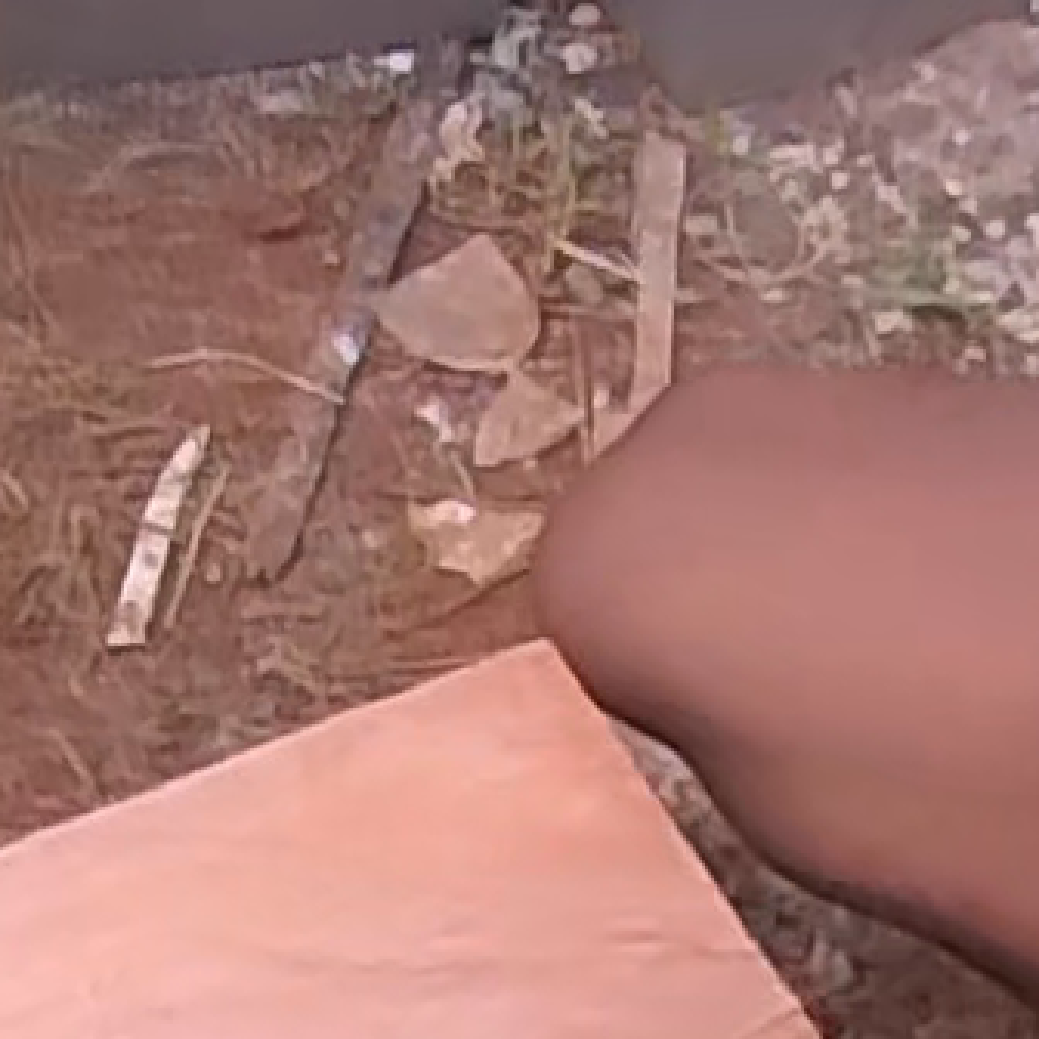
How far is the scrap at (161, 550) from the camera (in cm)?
81.7
